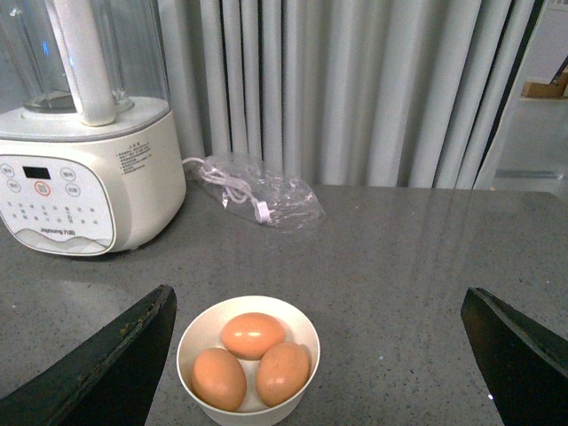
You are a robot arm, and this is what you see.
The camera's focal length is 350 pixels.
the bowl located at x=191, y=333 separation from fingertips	243 mm
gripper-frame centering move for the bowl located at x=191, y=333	left 91 mm, then down 174 mm
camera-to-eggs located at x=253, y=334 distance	316 mm
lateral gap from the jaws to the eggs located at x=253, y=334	left 36 mm
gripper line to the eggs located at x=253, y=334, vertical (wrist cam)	down 179 mm
